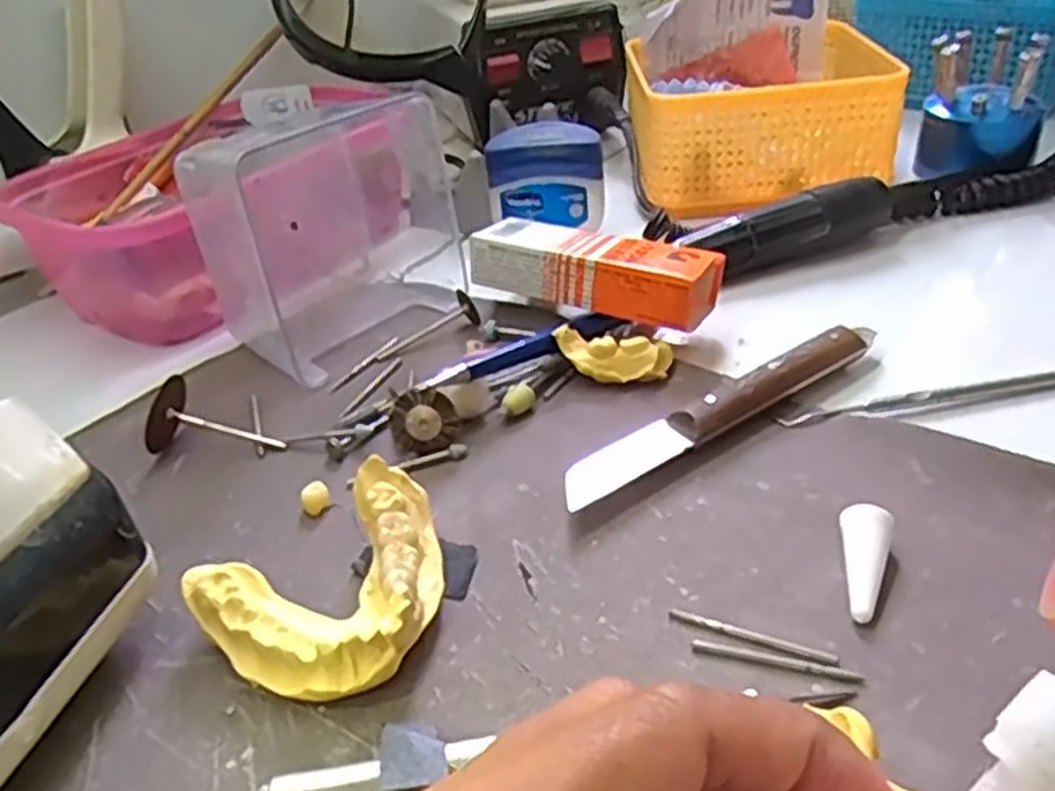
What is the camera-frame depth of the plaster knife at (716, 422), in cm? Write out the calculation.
Edges: (565, 494), (870, 330)
True size across the line of sight ≈ 12.0 cm
Size in pixels = sqrt((870 - 565)^2 + (494 - 330)^2) = 346 px
Focal length ≈ 890 px
Depth = focal length * true size / size in pixels = 890 * 12.0 / 346 = 30.9 cm
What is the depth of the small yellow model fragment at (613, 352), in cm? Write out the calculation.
Edges: (558, 348), (673, 363)
True size across the line of sight ≈ 4.4 cm
Size in pixels = sqrt((673 - 558)^2 + (363 - 348)^2) = 116 px
Depth = focal length * true size / size in pixels = 890 * 4.4 / 116 = 33.8 cm
